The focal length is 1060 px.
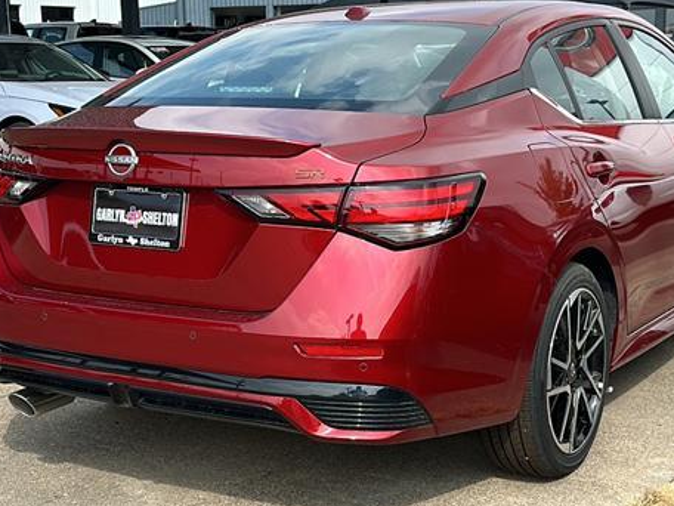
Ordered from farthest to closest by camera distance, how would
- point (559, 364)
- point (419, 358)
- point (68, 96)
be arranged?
point (68, 96) > point (559, 364) > point (419, 358)

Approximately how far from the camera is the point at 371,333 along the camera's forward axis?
295 centimetres

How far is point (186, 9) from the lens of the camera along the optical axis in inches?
2133

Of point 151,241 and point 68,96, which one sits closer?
point 151,241

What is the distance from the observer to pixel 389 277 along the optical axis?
294cm

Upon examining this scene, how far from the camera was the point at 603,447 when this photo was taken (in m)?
3.90

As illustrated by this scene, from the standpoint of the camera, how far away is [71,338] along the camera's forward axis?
3345 mm

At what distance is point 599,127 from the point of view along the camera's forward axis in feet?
12.7

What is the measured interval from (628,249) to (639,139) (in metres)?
0.50

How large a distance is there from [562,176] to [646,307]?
93 centimetres

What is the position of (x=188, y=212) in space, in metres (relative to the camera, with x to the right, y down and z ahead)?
(-0.43, -0.12, 3.12)

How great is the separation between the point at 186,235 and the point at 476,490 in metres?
1.30

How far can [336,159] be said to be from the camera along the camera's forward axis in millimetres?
2966

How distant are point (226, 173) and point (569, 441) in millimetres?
1523

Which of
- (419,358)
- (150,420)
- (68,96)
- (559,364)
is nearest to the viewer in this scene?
(419,358)

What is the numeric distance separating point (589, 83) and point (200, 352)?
6.15ft

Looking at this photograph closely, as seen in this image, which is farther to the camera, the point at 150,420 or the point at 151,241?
the point at 150,420

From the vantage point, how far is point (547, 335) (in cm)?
338

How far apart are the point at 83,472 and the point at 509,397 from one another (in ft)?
5.02

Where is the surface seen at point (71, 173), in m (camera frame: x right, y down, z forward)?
(-0.82, -0.24, 3.31)

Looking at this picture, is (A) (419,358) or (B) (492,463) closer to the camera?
(A) (419,358)

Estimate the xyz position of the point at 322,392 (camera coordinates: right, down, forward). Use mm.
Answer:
(-39, 394, 3005)

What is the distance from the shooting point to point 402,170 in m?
2.97
